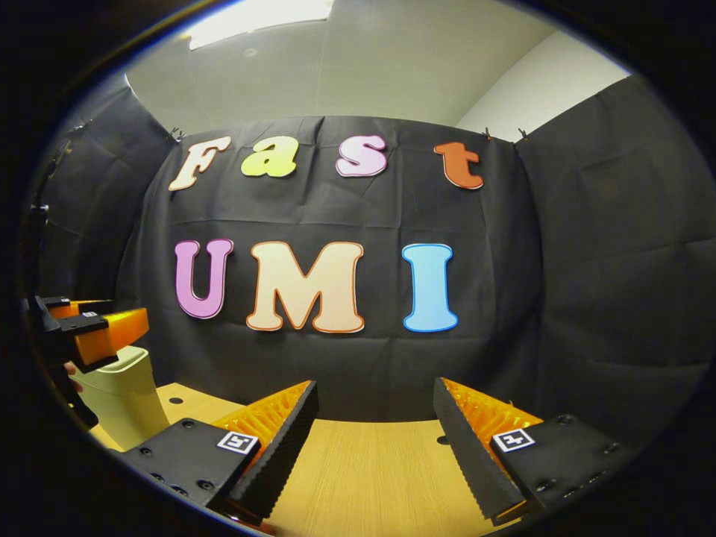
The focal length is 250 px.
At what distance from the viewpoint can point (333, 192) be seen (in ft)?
2.511

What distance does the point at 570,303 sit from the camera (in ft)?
1.734

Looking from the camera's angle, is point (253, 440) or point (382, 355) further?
point (382, 355)

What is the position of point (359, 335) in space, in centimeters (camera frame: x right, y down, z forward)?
(0.3, 20.5, 64.1)

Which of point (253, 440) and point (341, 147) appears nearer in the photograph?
point (253, 440)

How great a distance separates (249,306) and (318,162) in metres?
0.601

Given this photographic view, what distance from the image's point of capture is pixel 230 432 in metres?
0.063

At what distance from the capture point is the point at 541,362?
58.3 centimetres

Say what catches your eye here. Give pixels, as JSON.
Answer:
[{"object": "bin", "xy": [124, 395]}]

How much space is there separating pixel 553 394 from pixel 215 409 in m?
1.103

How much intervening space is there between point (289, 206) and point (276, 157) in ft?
0.880

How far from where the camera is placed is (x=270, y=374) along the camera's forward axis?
64.3 centimetres

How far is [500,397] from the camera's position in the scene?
23.12 inches

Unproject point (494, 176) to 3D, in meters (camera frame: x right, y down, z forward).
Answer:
(0.497, -0.405, 0.756)

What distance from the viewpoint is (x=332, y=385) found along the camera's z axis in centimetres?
62.1

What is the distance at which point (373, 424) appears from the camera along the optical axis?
0.591 meters

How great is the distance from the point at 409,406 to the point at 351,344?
27.8 cm

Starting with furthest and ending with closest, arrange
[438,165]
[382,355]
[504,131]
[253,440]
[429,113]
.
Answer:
[429,113]
[504,131]
[438,165]
[382,355]
[253,440]
